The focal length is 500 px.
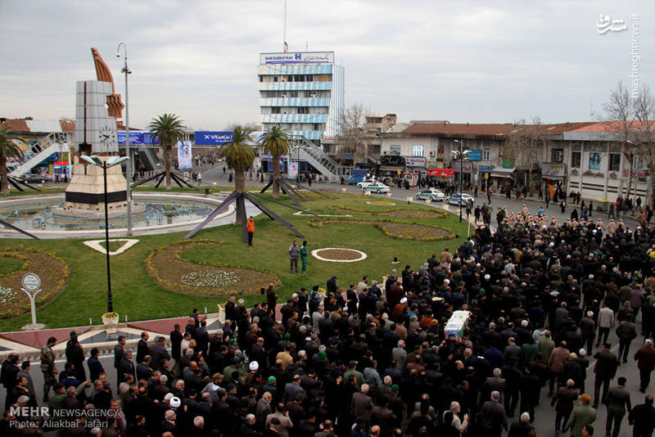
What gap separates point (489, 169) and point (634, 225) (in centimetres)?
2679

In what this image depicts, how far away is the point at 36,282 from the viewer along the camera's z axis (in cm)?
1608

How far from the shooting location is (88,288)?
20.7 meters

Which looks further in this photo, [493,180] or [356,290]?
[493,180]

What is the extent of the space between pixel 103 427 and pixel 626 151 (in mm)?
51484

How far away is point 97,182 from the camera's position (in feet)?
119

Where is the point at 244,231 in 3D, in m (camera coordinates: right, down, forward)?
(-4.86, 0.74, 29.23)

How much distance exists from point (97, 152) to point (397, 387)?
109ft

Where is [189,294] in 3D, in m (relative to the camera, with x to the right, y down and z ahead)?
(-5.68, 3.12, 20.56)

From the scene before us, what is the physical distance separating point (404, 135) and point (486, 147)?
43.4 feet

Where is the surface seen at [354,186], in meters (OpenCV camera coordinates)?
(3.97, -4.68, 72.38)

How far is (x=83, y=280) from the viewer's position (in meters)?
21.6

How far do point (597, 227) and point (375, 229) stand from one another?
1379 cm

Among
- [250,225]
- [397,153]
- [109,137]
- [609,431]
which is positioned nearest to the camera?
[609,431]

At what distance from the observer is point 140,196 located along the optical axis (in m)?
49.8

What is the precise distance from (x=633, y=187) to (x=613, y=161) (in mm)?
3235

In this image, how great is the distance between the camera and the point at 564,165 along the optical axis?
56.3m

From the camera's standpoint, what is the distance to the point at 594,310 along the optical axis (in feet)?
53.2

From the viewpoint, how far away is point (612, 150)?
5050 cm

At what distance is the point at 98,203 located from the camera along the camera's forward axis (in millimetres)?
36438

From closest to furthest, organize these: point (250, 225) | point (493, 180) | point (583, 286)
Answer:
point (583, 286) → point (250, 225) → point (493, 180)

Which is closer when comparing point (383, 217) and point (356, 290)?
point (356, 290)

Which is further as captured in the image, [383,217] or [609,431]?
[383,217]
